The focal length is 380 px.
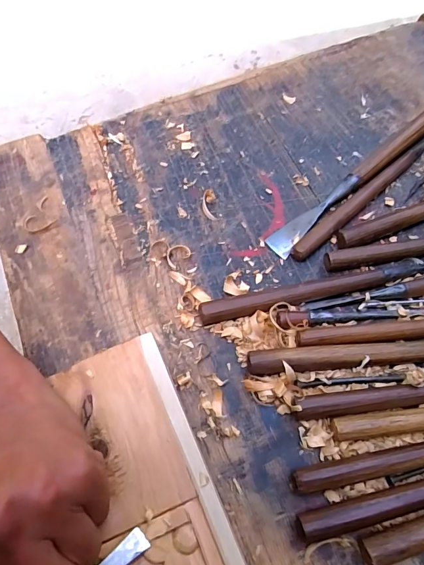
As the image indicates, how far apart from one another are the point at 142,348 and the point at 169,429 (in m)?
0.060

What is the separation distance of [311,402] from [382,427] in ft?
0.170

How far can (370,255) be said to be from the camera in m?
0.335

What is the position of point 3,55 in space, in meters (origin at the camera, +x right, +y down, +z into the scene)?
(-0.633, -0.686, 1.188)

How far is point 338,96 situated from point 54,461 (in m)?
0.446

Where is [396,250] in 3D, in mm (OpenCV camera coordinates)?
(160, -27, 337)

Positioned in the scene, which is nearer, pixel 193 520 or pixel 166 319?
pixel 193 520

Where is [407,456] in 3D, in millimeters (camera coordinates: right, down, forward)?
(133, 118, 257)

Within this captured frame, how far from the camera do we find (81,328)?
1.040ft

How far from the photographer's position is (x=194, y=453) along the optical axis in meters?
0.250

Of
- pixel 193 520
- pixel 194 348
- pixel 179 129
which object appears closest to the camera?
pixel 193 520

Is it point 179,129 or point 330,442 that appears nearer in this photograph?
point 330,442

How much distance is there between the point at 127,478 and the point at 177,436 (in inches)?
1.59

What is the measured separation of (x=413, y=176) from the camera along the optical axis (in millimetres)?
387

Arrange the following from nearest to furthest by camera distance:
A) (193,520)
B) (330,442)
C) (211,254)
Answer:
(193,520)
(330,442)
(211,254)

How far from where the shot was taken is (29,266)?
1.134 ft

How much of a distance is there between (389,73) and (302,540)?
0.477 meters

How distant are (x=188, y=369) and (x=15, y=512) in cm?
15.4

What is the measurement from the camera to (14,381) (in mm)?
242

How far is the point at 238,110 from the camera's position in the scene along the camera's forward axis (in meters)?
0.434

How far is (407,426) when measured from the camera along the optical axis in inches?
10.54

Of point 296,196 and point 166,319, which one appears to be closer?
point 166,319

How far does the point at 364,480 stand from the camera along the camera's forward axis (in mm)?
260
